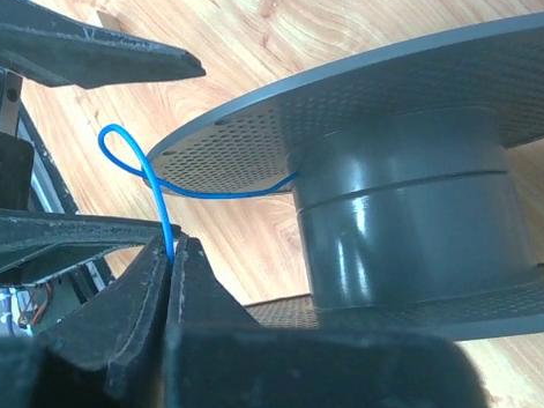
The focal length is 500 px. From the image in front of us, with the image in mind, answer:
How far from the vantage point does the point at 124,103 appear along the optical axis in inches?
18.04

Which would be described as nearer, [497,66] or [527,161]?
[497,66]

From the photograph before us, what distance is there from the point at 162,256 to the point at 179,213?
300mm

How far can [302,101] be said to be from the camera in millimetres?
138

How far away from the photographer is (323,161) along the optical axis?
0.575 ft

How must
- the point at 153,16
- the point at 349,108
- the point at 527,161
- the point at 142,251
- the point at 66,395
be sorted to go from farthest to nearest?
the point at 153,16, the point at 527,161, the point at 349,108, the point at 142,251, the point at 66,395

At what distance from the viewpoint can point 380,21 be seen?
32.0 centimetres

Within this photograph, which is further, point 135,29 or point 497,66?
point 135,29

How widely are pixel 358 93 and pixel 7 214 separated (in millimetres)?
110

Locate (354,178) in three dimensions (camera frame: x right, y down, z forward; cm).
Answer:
(2.6, -0.8, 16.8)

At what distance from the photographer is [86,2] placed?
49.5 cm

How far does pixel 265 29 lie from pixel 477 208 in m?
0.252

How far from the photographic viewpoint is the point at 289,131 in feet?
0.527

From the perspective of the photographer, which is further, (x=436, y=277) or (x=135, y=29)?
(x=135, y=29)

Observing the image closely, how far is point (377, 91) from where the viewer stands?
0.141 meters

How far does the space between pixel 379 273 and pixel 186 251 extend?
0.071m

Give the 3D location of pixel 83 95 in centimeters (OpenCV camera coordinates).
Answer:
(-19.8, -11.5, 49.6)

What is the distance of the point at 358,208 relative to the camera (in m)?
0.168

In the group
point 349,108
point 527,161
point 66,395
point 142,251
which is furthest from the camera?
point 527,161

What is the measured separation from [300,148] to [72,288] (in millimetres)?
385

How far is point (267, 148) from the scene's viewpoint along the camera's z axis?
0.174 m

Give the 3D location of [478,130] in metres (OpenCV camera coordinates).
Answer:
(0.064, -0.024, 0.168)

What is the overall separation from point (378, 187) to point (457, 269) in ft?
0.109
